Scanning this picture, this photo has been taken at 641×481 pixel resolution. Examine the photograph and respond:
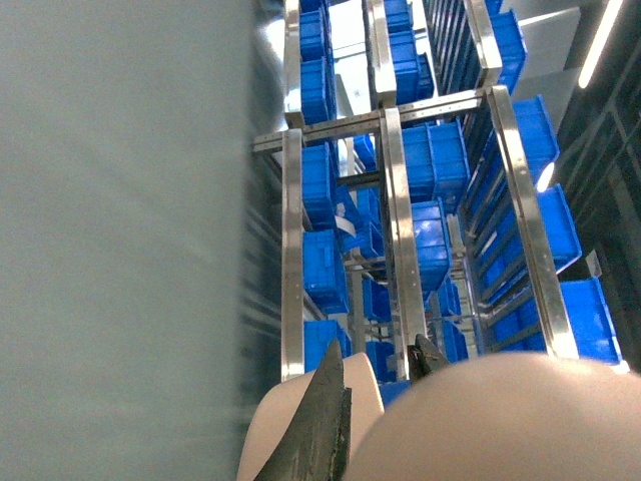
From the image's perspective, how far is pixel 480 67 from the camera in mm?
2067

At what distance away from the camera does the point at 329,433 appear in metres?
0.08

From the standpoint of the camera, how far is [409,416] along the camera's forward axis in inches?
2.79

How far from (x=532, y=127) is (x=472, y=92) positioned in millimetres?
407

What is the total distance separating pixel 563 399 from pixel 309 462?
0.04 m

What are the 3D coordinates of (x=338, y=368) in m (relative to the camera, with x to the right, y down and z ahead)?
(0.001, 0.027, 0.092)

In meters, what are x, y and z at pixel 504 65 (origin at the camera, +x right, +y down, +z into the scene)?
(0.900, -0.965, 2.092)

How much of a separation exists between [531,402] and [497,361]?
0.037ft

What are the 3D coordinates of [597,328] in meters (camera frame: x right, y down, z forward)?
(1.014, 0.300, 1.529)

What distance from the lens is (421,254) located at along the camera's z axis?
179.4 centimetres

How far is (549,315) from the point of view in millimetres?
1552

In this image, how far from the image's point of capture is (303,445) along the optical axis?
0.07m

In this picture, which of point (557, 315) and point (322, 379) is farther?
point (557, 315)

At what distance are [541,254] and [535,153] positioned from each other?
0.51 metres

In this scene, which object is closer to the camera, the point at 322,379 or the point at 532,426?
the point at 532,426

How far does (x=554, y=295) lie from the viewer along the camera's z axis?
5.162 ft

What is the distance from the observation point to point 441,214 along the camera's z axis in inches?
72.02

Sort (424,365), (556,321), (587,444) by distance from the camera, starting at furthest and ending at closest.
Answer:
(556,321) → (424,365) → (587,444)

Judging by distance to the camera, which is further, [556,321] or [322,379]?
[556,321]

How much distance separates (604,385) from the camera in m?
0.06

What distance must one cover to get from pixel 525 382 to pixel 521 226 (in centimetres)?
182.5

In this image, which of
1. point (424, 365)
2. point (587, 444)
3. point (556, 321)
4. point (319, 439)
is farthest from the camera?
point (556, 321)
